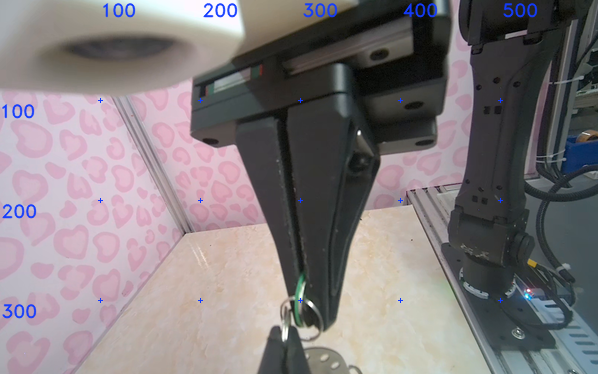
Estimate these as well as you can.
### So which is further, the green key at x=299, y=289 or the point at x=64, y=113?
the point at x=64, y=113

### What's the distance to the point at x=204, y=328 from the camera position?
around 47.5 centimeters

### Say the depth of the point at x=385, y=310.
around 42.8 centimeters

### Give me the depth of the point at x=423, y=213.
around 62.9 centimeters

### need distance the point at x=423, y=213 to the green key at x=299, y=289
around 61.3 centimeters

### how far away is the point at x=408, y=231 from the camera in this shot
around 58.6 centimeters

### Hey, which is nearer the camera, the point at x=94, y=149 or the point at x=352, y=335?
the point at x=352, y=335

